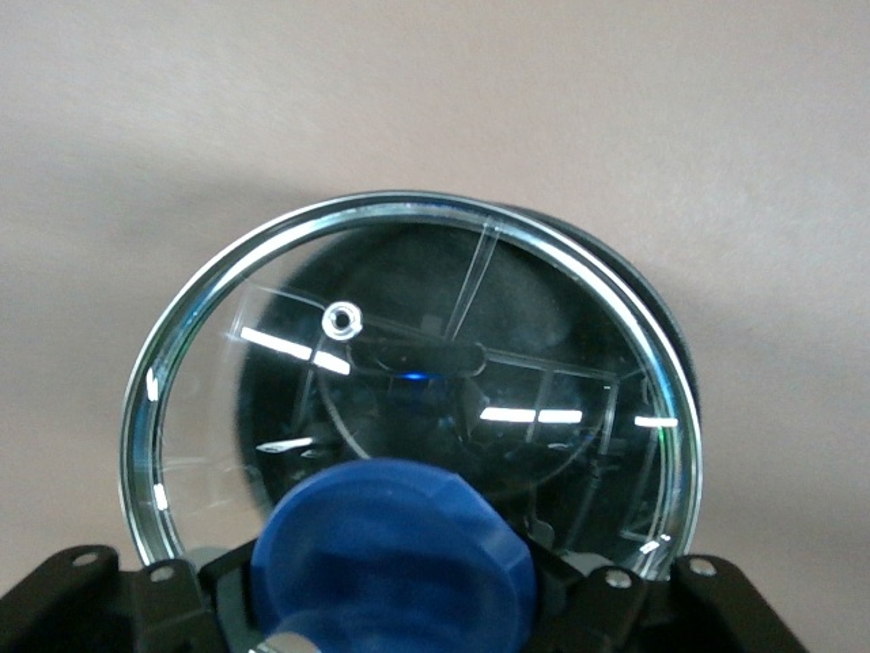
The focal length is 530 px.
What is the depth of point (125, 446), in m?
0.173
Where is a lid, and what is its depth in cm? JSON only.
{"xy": [464, 336], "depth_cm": 24.9}
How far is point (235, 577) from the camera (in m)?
0.122
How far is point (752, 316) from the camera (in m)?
0.255
